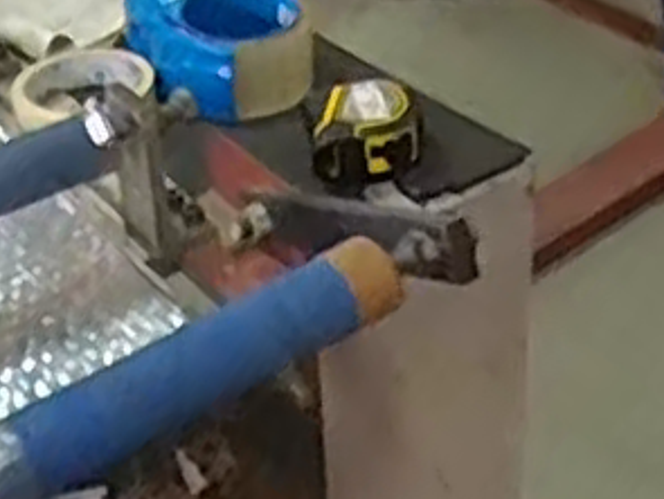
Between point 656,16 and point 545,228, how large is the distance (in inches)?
21.14

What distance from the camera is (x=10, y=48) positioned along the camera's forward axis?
0.948 meters

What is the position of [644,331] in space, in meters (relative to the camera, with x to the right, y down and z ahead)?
(0.389, 0.101, 1.762)

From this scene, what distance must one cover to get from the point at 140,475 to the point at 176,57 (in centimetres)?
29.5

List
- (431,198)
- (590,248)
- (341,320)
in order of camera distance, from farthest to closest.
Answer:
(590,248), (431,198), (341,320)

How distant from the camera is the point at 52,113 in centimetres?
85.8

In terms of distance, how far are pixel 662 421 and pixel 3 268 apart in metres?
1.134

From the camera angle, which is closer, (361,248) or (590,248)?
(361,248)

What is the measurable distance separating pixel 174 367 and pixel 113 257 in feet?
0.687

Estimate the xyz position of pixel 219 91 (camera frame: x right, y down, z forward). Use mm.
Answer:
(-73, -103, 871)

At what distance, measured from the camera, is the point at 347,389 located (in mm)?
835

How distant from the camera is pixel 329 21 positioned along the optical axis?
2.840 metres

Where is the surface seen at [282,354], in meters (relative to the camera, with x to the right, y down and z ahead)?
(-0.021, 0.043, 0.565)

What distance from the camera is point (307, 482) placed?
79.8cm

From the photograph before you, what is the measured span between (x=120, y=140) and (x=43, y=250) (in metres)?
0.087

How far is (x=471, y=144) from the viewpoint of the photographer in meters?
0.830

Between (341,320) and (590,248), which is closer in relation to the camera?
(341,320)

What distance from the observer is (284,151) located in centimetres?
81.0

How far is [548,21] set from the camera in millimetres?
2605

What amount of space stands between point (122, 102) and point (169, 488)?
0.210 meters

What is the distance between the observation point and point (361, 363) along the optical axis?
0.840 meters

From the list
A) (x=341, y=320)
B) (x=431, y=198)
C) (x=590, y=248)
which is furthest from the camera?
(x=590, y=248)
